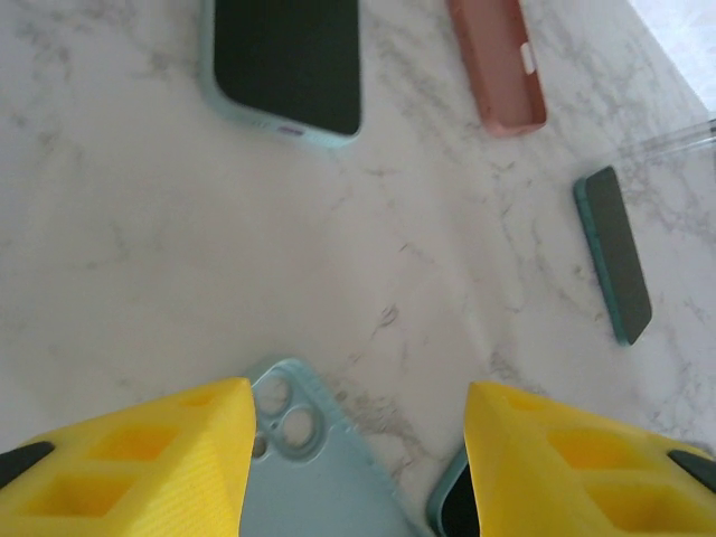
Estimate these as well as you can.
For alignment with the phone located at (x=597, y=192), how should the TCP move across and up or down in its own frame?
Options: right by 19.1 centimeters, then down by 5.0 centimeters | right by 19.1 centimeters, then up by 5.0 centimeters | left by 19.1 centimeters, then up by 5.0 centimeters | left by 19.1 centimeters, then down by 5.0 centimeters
right by 19.1 centimeters, then down by 5.0 centimeters
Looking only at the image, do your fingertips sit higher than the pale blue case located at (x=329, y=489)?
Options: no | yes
yes
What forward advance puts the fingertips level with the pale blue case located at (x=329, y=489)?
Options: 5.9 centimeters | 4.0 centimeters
4.0 centimeters
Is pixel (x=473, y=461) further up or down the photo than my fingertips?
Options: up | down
down
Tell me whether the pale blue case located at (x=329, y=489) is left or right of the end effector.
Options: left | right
left
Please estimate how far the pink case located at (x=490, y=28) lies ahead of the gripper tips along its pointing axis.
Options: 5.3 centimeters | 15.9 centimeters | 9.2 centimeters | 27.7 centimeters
27.7 centimeters
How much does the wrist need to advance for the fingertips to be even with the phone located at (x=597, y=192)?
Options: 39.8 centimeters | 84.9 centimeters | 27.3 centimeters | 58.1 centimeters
27.3 centimeters
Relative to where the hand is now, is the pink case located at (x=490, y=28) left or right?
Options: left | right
right
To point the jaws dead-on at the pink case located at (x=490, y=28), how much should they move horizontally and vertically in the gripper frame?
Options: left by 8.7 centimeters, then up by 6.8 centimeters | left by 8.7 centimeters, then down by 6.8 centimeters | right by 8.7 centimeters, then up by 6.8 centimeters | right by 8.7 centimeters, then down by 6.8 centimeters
right by 8.7 centimeters, then up by 6.8 centimeters
